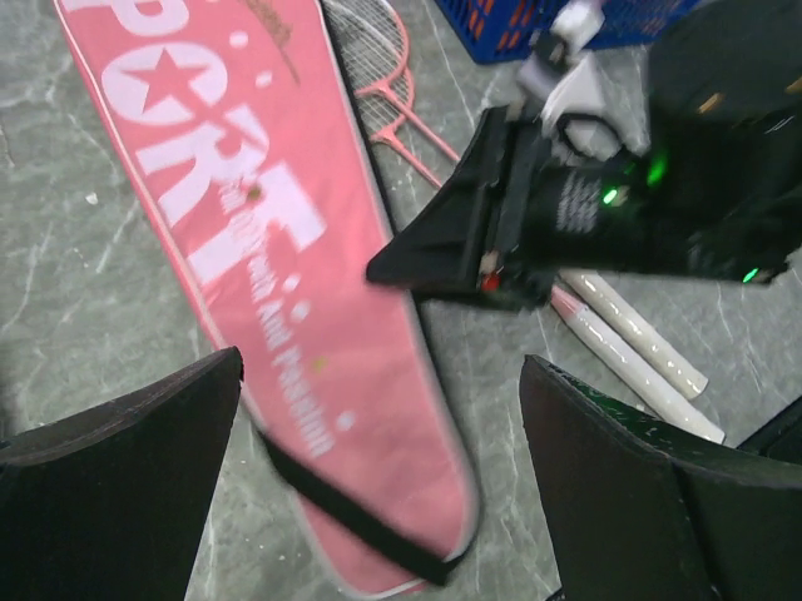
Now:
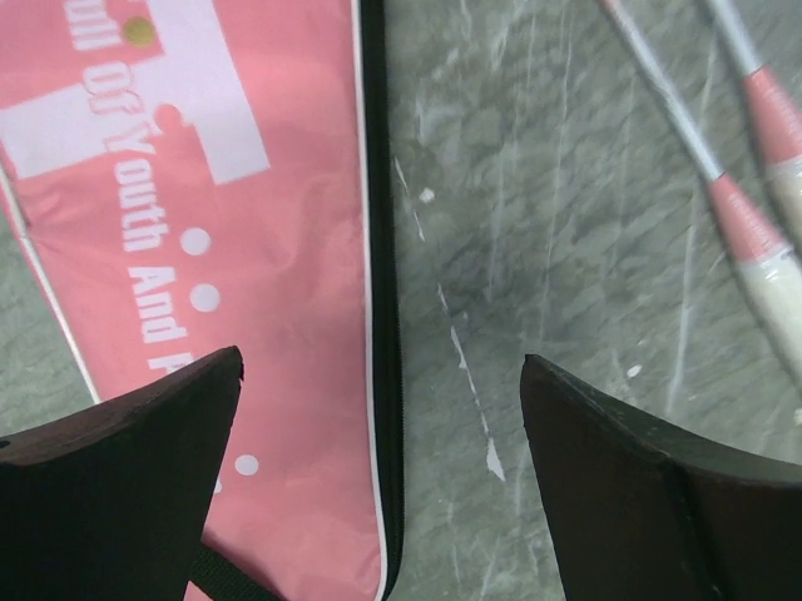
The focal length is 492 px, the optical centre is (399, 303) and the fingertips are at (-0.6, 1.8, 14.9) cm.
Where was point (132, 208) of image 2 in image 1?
[256, 281]
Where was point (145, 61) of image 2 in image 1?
[259, 205]
